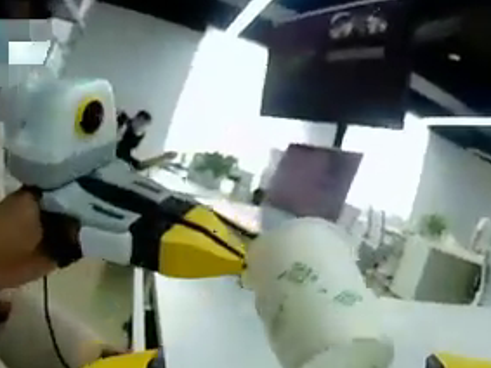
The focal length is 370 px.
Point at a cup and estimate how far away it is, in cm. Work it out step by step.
Location: (313, 299)
Opposite edges: (267, 332), (364, 284)
Size in pixels = √((364 - 267)² + (332 - 284)²) = 108 px
True size ≈ 5.1 cm
Depth = focal length · true size / size in pixels = 370 · 5.1 / 108 = 17.5 cm
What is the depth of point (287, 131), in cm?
506.7
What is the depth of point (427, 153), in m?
5.611
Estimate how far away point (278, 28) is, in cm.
123.3
